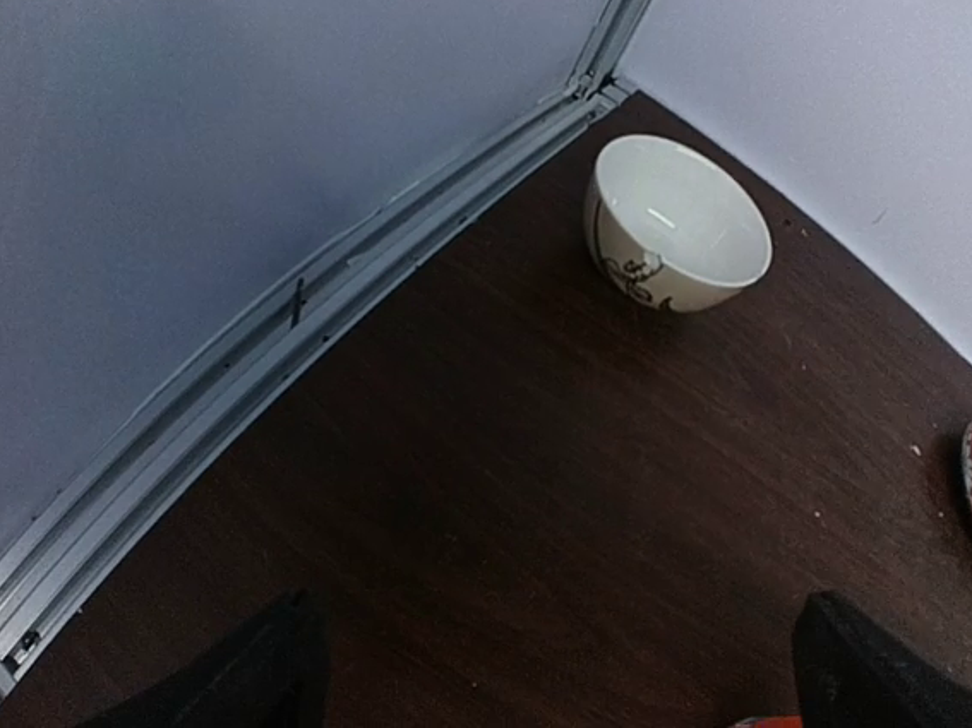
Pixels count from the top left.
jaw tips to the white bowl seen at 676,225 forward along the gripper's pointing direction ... 30.1 centimeters.
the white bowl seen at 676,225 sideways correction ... 7.3 centimeters to the right.
